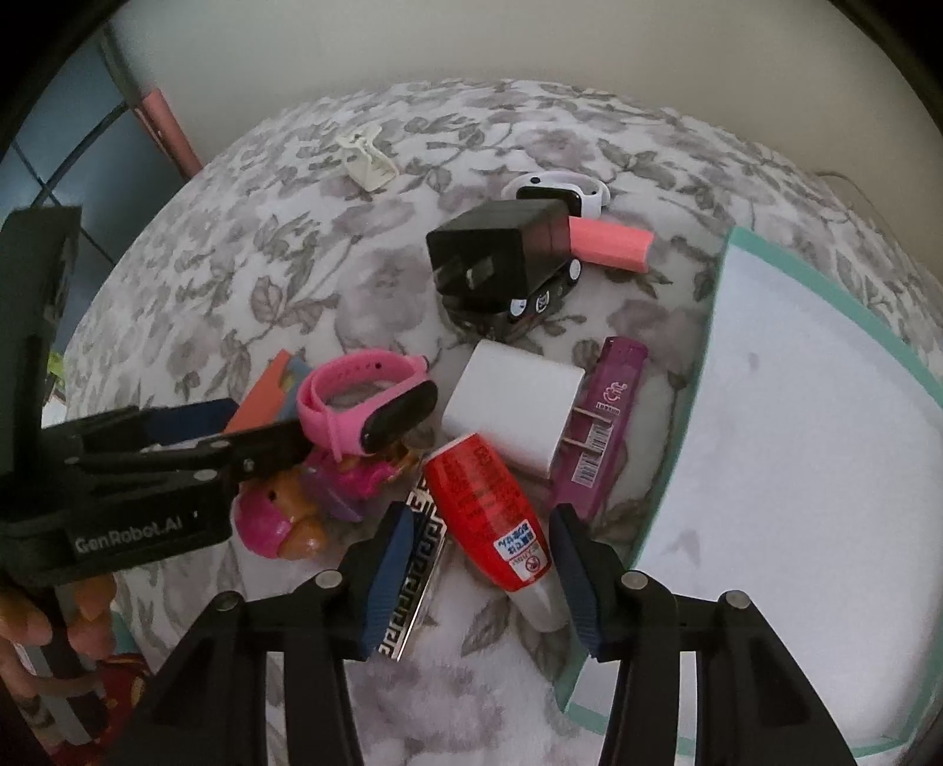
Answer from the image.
Between the coral block and the pink toy, the object deeper in the scene is the coral block.
Between the white charger @ 513,406 and the white watch @ 560,191, the distance is 127 millimeters.
The red bottle is approximately 25 millimeters in width.
As far as I can tell, the red bottle is 109 millimeters from the camera.
Measured from the camera, the farther of the black charger @ 489,253 and the white watch @ 560,191 is the white watch.
